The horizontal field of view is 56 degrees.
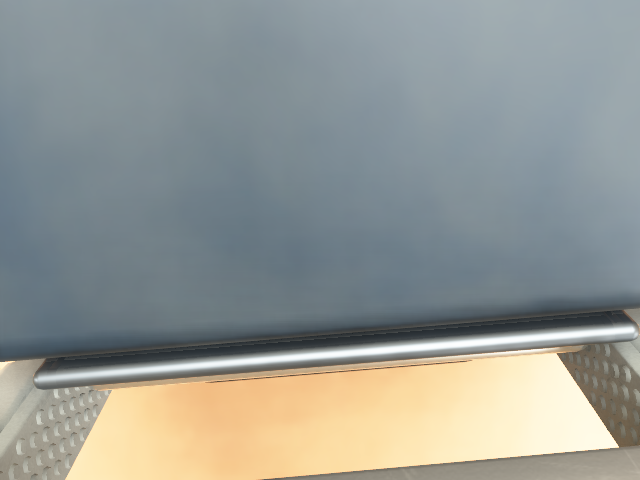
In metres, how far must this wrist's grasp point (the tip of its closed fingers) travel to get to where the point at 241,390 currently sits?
0.071

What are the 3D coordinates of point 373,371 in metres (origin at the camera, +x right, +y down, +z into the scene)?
(0.019, 0.046, 0.214)

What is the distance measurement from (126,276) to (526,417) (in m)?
0.171

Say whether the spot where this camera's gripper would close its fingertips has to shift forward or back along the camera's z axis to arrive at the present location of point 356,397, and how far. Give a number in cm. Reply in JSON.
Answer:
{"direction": "forward", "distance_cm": 5.5}

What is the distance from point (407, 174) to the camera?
0.315ft

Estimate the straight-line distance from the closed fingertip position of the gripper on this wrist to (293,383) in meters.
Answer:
0.063

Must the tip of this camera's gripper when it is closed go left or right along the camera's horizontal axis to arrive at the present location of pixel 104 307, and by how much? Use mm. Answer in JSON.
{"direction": "left", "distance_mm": 38}

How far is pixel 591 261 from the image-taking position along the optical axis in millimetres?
101

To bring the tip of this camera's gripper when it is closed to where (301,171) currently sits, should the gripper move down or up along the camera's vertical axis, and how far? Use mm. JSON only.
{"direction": "up", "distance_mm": 29}

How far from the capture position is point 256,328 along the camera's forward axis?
0.349 feet

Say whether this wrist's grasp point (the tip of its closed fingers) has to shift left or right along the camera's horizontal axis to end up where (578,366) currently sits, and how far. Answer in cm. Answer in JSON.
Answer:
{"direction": "right", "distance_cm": 5.6}

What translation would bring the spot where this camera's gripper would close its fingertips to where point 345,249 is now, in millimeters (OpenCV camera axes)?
(3, -17, -62)

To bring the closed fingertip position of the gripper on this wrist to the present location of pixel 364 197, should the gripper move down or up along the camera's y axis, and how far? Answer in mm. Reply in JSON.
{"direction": "up", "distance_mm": 25}

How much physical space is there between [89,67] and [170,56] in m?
0.012

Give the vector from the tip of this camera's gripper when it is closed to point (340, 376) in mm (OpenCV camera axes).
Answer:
(6, 30, 52)

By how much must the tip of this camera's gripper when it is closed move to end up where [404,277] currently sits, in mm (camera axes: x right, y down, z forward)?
(13, -12, -61)

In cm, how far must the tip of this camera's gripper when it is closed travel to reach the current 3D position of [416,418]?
8.2

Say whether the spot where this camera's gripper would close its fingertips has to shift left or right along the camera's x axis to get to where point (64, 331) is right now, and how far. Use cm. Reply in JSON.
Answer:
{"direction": "left", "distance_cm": 4.6}

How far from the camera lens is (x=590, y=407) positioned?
0.720 ft

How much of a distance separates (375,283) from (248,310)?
22mm
